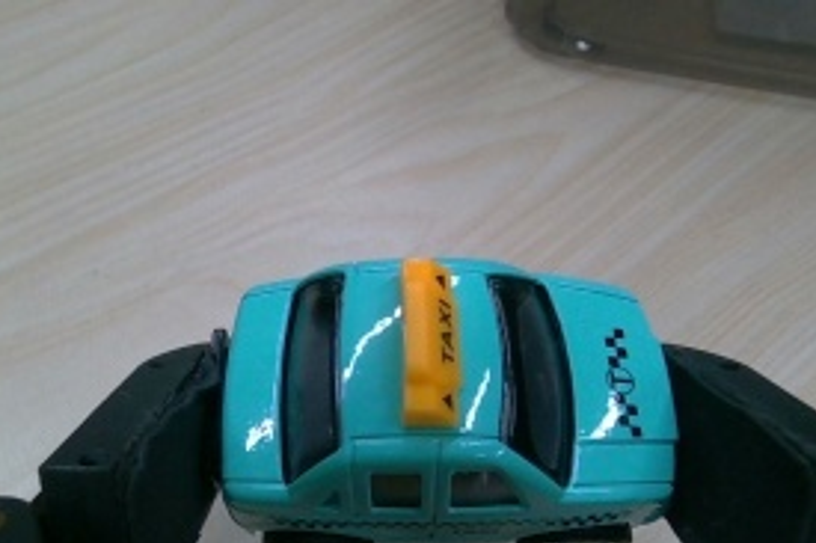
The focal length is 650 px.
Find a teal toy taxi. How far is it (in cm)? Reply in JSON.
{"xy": [449, 416], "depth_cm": 6.8}
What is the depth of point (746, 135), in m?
0.211
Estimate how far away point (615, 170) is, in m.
0.202
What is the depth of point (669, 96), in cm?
22.1
